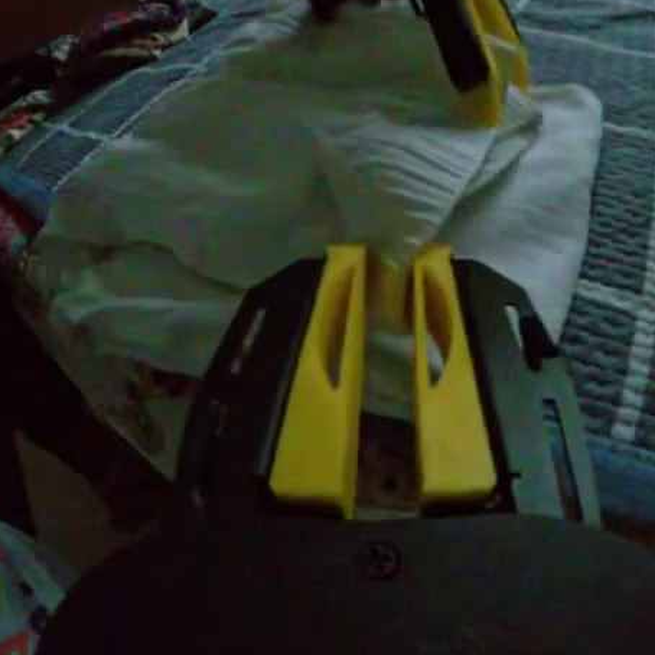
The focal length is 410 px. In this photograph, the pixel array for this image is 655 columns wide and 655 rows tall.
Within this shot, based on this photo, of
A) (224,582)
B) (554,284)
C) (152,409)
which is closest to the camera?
(224,582)

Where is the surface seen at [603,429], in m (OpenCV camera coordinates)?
(0.129, 0.054, 0.165)

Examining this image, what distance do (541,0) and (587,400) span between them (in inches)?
21.81

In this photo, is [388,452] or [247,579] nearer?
[247,579]

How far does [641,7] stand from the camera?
0.325 m

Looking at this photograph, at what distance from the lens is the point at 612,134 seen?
0.809 ft

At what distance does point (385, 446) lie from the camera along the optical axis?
0.689ft

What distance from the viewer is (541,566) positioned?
0.046 metres

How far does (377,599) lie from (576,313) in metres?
0.203

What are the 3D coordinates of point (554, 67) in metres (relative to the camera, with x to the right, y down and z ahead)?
(0.223, -0.258, 0.307)

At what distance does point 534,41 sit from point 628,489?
0.452m

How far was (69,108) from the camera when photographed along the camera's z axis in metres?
0.603

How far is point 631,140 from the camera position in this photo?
23.7 cm

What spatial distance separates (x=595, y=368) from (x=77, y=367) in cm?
38.6

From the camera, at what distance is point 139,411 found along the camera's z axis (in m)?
0.276

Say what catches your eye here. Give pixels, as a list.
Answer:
- pants (217, 156)

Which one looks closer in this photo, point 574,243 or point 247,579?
point 247,579

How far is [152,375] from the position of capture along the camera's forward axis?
27.0cm
